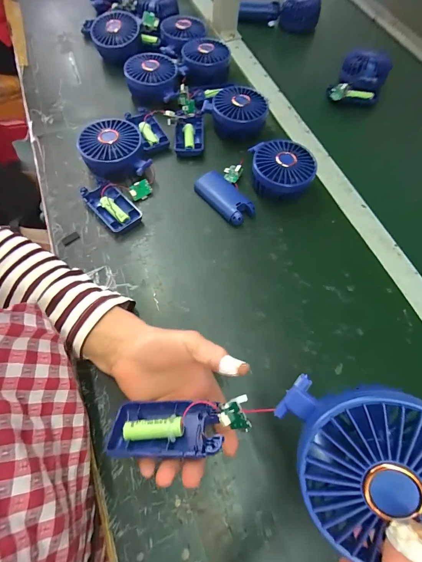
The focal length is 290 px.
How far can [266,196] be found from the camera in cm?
40.2

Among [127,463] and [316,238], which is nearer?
[127,463]

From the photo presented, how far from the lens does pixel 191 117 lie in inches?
18.45

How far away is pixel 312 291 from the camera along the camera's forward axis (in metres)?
0.361

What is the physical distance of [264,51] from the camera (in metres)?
0.670

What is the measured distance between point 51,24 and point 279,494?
0.904 m

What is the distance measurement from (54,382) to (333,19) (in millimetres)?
858

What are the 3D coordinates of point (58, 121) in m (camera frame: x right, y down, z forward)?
(-0.253, -0.265, 0.473)

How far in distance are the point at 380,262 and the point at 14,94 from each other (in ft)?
3.340

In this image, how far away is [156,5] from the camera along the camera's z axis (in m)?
0.570

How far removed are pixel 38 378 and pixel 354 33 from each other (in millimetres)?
850

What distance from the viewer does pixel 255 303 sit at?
354mm

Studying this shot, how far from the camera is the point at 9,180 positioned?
2.964 ft

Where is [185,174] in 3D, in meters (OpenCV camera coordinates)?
(-0.040, -0.163, 0.436)

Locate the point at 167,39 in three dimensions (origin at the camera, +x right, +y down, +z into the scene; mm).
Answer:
(-81, -447, 528)

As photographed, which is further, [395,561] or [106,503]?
[106,503]

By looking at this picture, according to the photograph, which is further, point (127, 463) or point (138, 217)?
point (138, 217)

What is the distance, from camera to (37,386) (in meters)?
0.205

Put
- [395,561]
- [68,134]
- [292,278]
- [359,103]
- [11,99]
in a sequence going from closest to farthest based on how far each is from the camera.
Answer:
1. [395,561]
2. [292,278]
3. [68,134]
4. [359,103]
5. [11,99]

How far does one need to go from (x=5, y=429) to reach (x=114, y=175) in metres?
0.338

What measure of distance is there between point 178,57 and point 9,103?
23.29 inches

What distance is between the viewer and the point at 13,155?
1.305 m

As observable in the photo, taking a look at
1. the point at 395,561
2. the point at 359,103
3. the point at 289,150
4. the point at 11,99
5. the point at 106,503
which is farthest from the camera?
the point at 11,99
